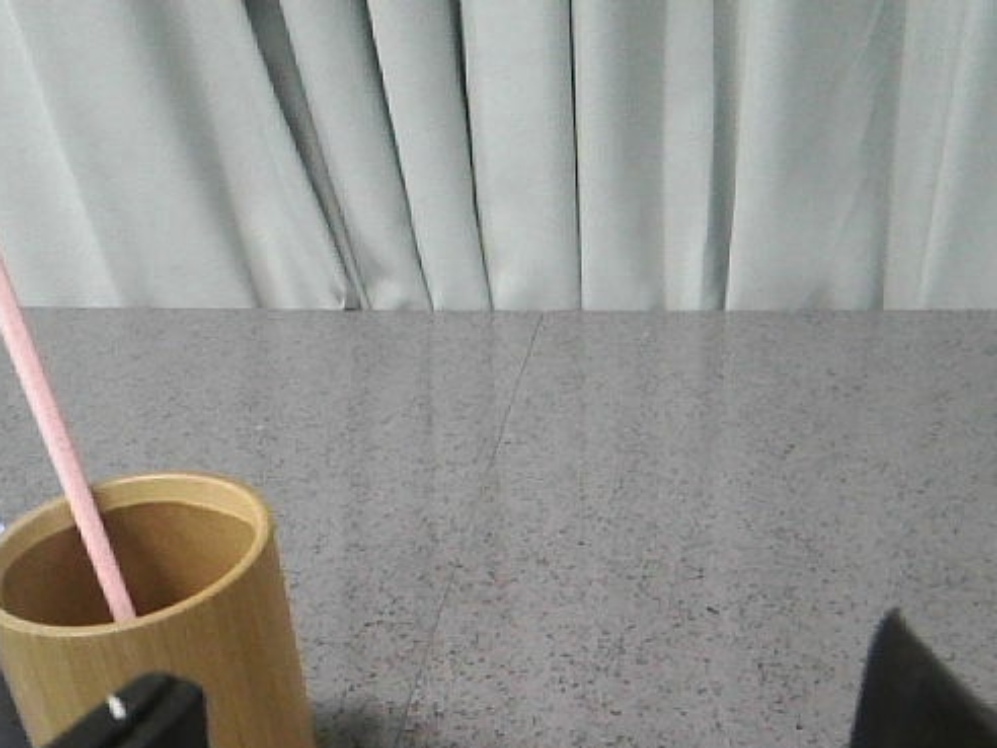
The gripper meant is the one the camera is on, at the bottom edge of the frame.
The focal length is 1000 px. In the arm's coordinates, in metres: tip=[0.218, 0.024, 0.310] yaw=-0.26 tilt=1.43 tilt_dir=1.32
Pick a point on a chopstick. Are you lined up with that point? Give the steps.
Chopstick: pixel (51, 424)
Spot straight below the gripper: below the image
Error right in the image ≈ -0.147 m
Error up in the image ≈ 0.188 m
Image right, in the arm's axes = (cos(yaw), sin(yaw)) = (cos(-0.26), sin(-0.26)) = (0.966, -0.257)
Image up, in the arm's axes = (-sin(yaw), cos(yaw)) = (0.257, 0.966)
Move = error right × image right + error up × image up = -0.147 × (0.966, -0.257) + 0.188 × (0.257, 0.966) = (-0.094, 0.219) m
Goal = tip + move = (0.218, 0.024) + (-0.094, 0.219) = (0.124, 0.243) m
Length of the move = √((-0.094)² + 0.219²) = 0.238 m
Lined up (within 0.02 m)? 0.238 ≥ 0.02, so no
